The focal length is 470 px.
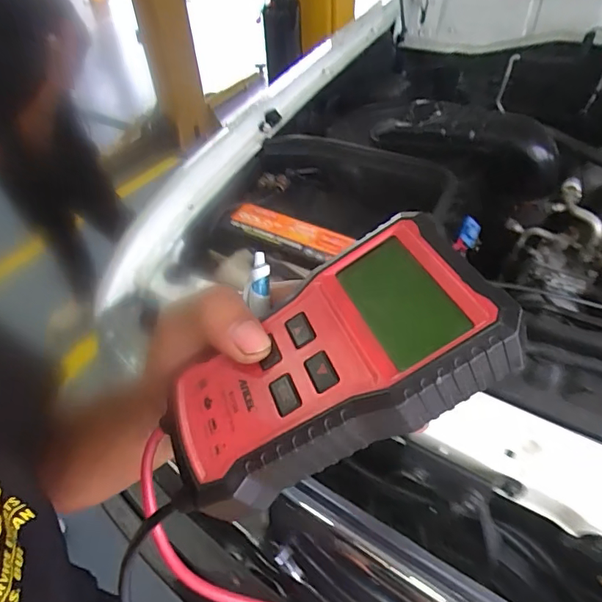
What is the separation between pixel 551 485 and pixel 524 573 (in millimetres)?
127

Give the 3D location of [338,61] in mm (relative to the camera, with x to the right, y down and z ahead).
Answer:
(75, -483, 942)

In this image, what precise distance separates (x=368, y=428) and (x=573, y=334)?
45.6 centimetres

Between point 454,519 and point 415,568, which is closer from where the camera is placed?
point 415,568

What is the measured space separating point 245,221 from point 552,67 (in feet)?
2.838

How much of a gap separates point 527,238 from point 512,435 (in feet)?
1.282

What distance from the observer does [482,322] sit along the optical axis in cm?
17.0

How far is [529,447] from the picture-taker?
48.3 cm

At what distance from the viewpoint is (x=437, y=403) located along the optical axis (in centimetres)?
17.8

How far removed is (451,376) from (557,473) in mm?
387

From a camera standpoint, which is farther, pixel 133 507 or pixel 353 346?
pixel 133 507

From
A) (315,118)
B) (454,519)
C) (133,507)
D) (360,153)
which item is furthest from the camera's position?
(315,118)

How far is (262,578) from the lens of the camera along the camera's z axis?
2.353ft

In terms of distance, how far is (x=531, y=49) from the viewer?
1.082 meters

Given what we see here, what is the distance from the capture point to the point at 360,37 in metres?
1.013

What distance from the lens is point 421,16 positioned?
1274mm

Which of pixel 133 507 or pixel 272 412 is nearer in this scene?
pixel 272 412

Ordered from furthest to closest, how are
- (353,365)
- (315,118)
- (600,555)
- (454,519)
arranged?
1. (315,118)
2. (454,519)
3. (600,555)
4. (353,365)

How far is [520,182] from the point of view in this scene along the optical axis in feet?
2.701

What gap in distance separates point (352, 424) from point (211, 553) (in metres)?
0.696

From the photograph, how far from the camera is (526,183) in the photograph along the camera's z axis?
82.7 centimetres

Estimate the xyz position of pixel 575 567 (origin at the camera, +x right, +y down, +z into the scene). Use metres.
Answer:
(0.308, 0.300, 0.527)

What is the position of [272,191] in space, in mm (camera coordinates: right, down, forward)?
(-48, -180, 775)
